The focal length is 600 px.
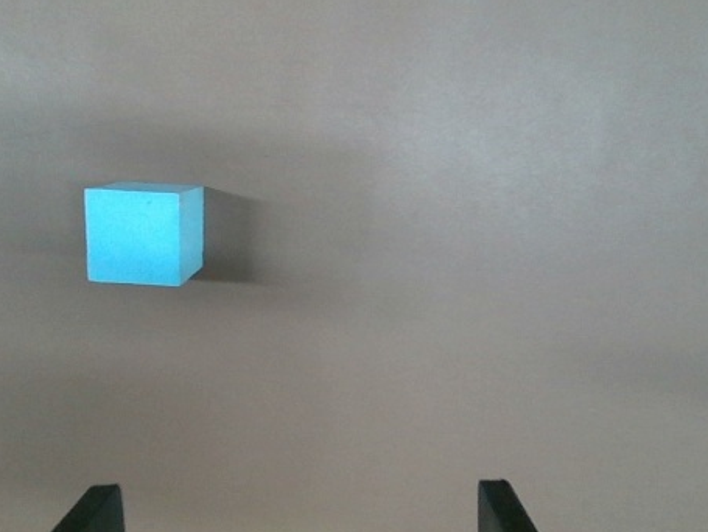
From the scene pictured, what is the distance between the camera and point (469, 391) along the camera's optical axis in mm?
456

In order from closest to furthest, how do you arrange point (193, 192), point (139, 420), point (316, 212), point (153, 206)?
point (153, 206) → point (193, 192) → point (316, 212) → point (139, 420)

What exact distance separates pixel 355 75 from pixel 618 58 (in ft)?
0.586

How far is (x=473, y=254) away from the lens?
1.428 ft

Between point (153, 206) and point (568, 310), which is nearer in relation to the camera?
point (153, 206)

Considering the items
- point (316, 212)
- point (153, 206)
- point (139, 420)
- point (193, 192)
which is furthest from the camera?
point (139, 420)

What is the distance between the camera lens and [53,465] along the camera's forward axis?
0.465 meters

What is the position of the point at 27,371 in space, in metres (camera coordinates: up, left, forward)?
(-0.080, 0.249, 0.450)

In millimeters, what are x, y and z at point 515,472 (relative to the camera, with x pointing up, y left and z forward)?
(-161, -126, 469)

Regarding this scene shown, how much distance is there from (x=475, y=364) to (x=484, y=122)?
17.7cm

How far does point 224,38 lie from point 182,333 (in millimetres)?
212

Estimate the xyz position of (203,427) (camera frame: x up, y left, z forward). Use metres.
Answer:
(-0.124, 0.116, 0.460)

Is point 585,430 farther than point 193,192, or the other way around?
point 585,430

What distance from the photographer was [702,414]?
0.461 meters

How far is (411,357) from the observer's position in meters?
0.450

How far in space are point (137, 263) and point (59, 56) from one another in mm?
160

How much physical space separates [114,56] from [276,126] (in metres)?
0.120

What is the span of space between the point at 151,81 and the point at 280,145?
0.322ft

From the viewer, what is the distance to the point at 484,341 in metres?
0.448

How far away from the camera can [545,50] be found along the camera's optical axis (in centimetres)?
40.9

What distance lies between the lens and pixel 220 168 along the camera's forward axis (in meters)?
0.422

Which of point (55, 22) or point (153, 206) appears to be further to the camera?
point (55, 22)

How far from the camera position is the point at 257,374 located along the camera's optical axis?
452mm
